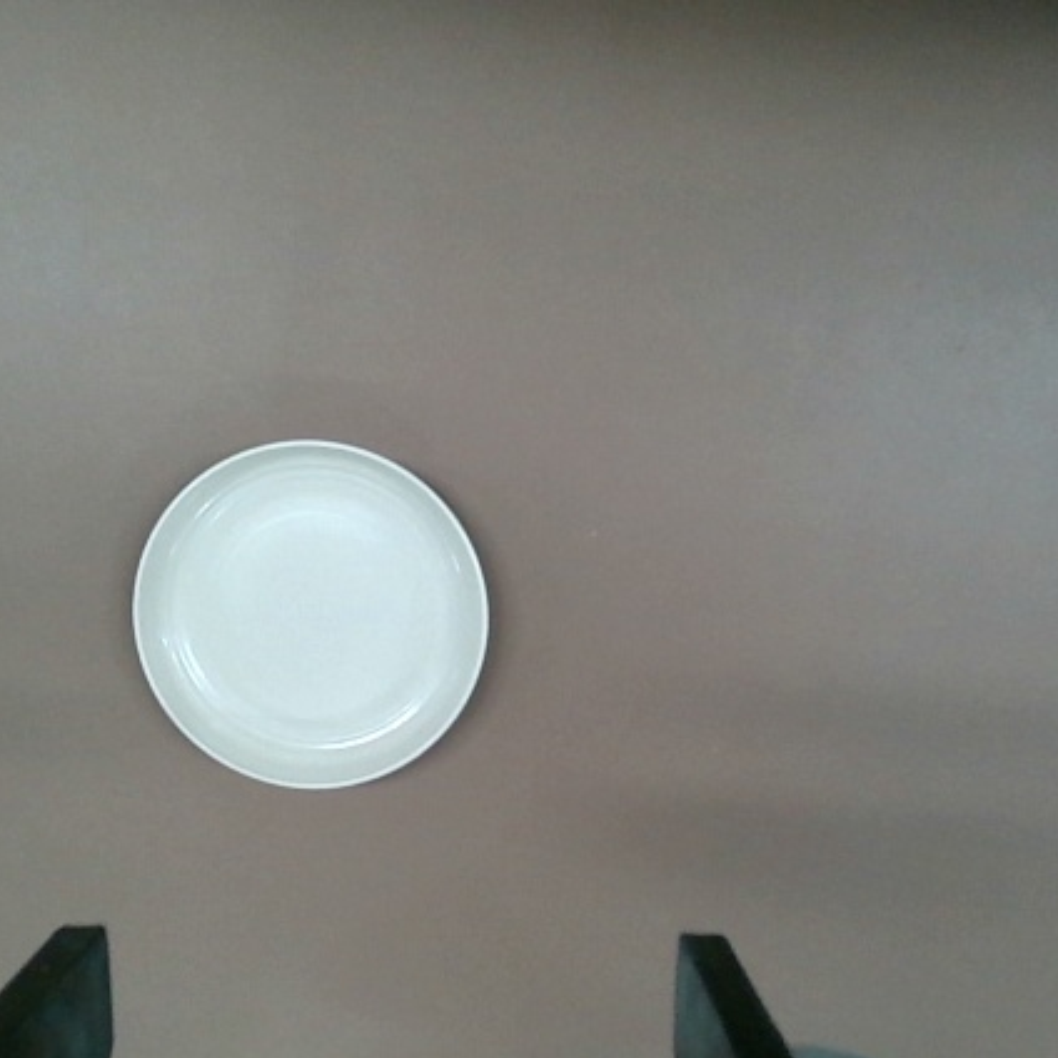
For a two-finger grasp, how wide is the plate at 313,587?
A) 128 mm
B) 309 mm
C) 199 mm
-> C
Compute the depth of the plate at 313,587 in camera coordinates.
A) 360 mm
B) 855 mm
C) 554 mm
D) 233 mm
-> C
